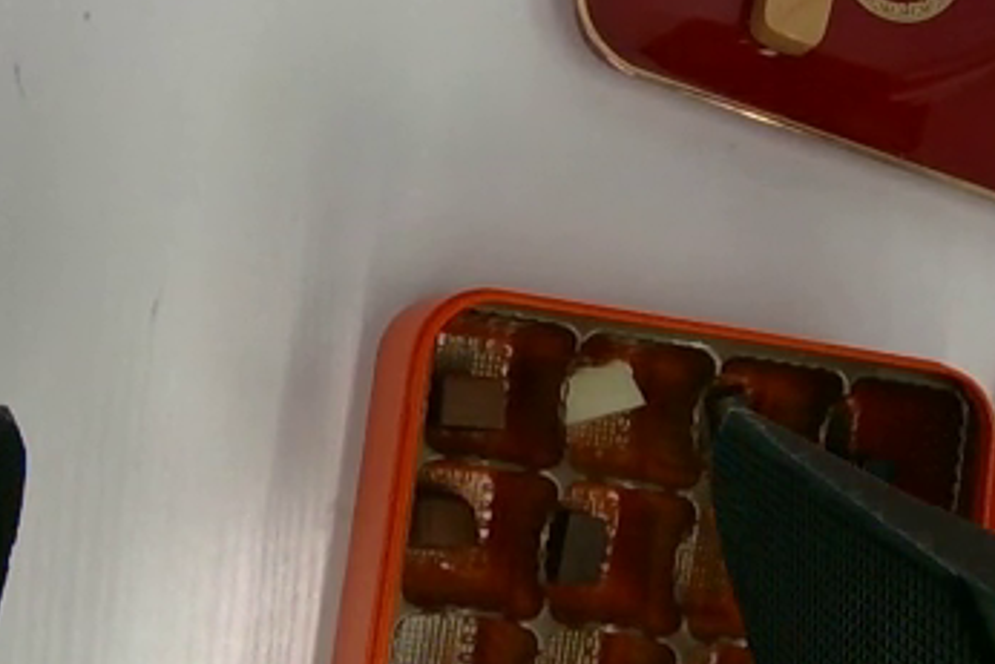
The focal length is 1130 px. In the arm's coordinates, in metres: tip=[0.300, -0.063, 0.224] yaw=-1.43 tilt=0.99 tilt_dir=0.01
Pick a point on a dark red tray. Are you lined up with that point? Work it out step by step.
Dark red tray: pixel (993, 99)
Where the gripper would land if it went straight down: (243, 427)
Offset right in the picture ≈ 0.269 m
Offset up in the picture ≈ 0.116 m
Picture right, in the arm's axes = (cos(yaw), sin(yaw)) = (cos(-1.43), sin(-1.43)) = (0.140, -0.990)
Picture up, in the arm's axes = (-sin(yaw), cos(yaw)) = (0.990, 0.140)
Move = offset right * picture right + offset up * picture up = 0.269 * (0.140, -0.990) + 0.116 * (0.990, 0.140) = (0.153, -0.250) m
Goal = tip + move = (0.300, -0.063) + (0.153, -0.250) = (0.453, -0.313) m
Length of the move = sqrt(0.153^2 + (-0.250)^2) = 0.293 m
Lined up (within 0.02 m)? 0.293 >= 0.02, so no
